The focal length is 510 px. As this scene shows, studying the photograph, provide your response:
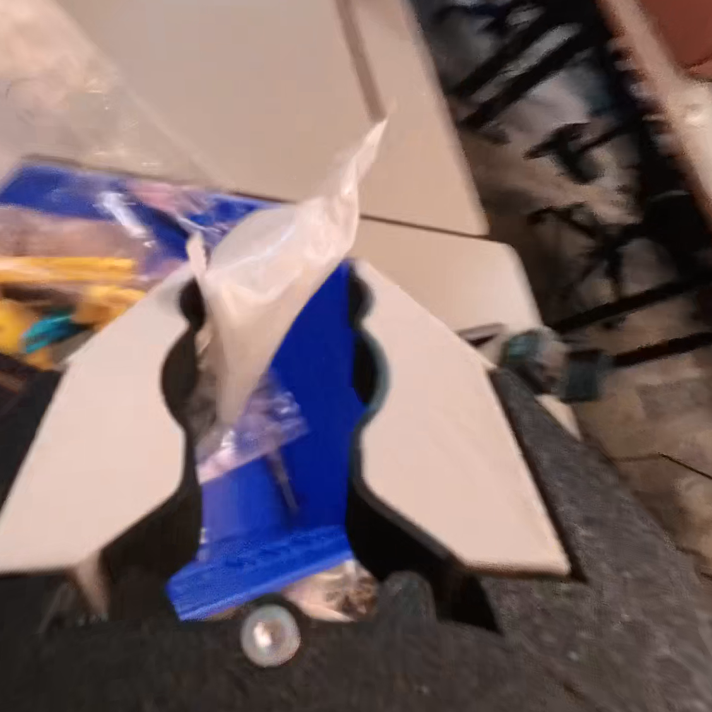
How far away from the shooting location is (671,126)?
5.004ft

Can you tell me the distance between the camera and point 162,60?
1.445 feet

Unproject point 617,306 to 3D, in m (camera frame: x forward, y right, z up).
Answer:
(2.023, 0.923, 0.203)

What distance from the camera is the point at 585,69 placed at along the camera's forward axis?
12.929 feet

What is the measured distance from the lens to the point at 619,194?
339.7cm

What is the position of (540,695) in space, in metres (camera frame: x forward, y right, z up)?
(0.054, 0.016, -0.031)

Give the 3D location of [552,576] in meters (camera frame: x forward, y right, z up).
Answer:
(0.069, 0.023, -0.026)

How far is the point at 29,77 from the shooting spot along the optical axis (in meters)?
0.181

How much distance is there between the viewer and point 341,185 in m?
0.132

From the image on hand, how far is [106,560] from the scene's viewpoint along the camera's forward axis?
0.203 feet

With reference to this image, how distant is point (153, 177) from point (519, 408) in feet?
0.760

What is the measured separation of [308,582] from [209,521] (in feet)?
0.298

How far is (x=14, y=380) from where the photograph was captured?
0.723ft

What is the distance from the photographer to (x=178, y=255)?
0.884ft

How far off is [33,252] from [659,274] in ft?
12.404
